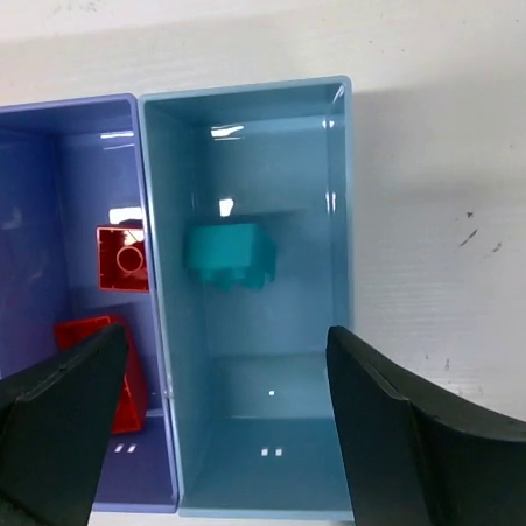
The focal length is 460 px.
**Take the light blue bin at pixel (226, 432) as the reference point: in the frame, is the teal brick at pixel (230, 254) up or down from it?**
up

**width of the teal brick at pixel (230, 254) less than 50 mm? Yes or no?**
yes

